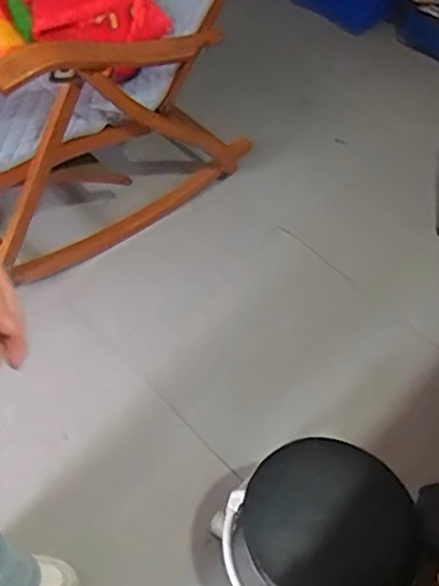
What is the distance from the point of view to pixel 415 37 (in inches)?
89.40

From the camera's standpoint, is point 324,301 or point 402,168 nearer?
point 324,301

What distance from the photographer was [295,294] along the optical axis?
5.471 feet

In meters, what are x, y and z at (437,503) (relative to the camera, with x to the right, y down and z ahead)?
(0.381, 0.368, 1.093)

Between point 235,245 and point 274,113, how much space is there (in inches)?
21.80

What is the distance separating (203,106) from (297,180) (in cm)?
42.2

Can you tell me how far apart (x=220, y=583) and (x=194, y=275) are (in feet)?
2.576

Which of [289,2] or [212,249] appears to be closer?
[212,249]

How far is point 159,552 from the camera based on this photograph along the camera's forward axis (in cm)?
123.2

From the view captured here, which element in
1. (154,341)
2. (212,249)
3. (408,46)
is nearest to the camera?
(154,341)

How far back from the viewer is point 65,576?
1.099 metres

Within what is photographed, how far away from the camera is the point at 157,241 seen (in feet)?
5.762

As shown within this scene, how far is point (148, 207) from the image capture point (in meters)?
1.755

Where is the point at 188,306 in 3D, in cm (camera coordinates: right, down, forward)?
(-8.2, 3.5, 162.0)

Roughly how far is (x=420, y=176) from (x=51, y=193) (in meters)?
1.132

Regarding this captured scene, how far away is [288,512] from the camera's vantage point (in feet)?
3.445

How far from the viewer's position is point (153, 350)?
1.479 meters

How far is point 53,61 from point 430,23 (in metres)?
1.608

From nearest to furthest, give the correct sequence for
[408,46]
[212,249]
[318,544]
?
[318,544]
[212,249]
[408,46]

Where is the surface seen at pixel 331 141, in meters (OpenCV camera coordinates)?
(0.356, -0.485, 1.986)

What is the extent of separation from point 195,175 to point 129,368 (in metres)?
0.624

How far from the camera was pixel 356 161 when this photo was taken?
6.631 feet

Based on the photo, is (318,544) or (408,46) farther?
(408,46)
